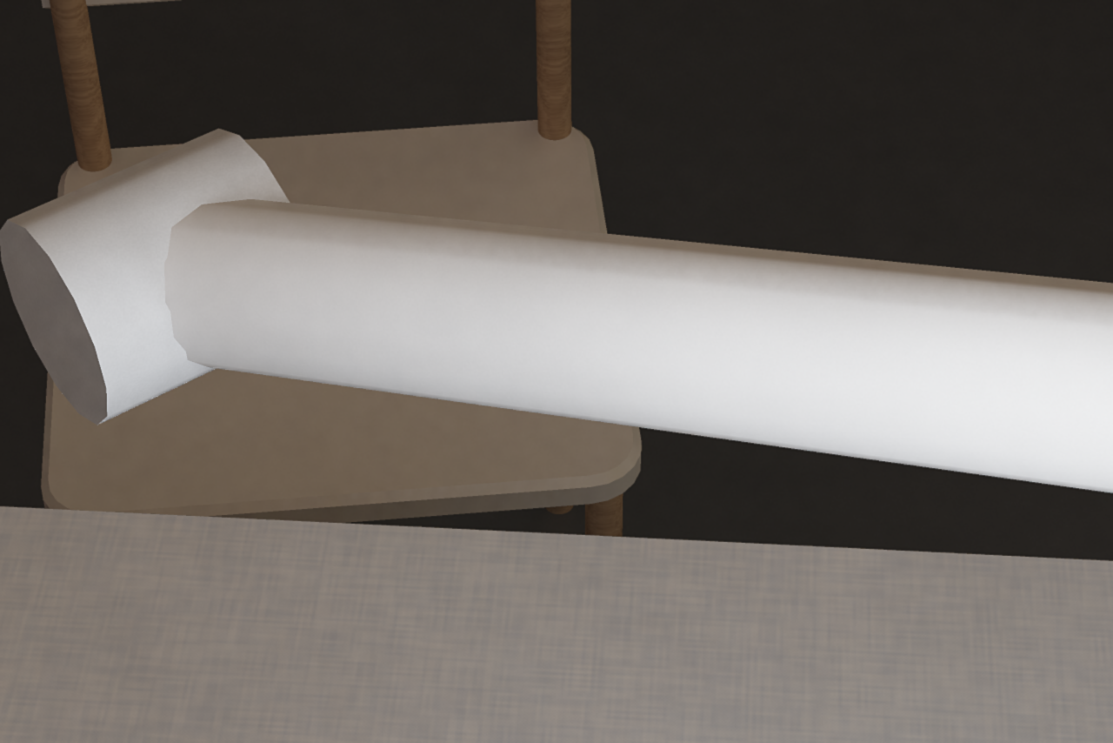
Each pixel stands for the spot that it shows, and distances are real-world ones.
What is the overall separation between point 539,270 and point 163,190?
0.144 meters

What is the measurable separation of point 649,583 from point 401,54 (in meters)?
1.687

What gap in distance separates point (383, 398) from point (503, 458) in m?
0.110

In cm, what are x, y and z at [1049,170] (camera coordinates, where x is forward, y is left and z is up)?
(287.0, -53.3, 21.7)

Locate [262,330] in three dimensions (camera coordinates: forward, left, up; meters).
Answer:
(0.810, 0.090, 0.013)

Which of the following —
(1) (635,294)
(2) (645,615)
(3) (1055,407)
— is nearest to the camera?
(3) (1055,407)

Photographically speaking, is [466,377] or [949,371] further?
[466,377]

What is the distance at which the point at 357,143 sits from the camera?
2195 millimetres

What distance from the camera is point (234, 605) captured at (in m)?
1.413

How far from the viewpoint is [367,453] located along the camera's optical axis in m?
1.944

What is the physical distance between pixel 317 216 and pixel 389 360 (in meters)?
0.056

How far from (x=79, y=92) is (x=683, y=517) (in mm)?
736

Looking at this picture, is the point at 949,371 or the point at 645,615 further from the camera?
the point at 645,615

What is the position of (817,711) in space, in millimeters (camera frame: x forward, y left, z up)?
(1359, -134, -174)

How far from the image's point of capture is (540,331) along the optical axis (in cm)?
75.7

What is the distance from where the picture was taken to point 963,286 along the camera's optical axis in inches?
27.74

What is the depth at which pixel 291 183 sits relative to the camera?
7.089 feet

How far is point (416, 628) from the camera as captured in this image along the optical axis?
140.1cm

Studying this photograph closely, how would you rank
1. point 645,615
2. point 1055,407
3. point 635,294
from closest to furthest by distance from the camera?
point 1055,407, point 635,294, point 645,615

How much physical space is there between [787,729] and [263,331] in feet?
2.004

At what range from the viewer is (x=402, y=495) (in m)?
1.918

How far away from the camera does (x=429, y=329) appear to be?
77.6 centimetres
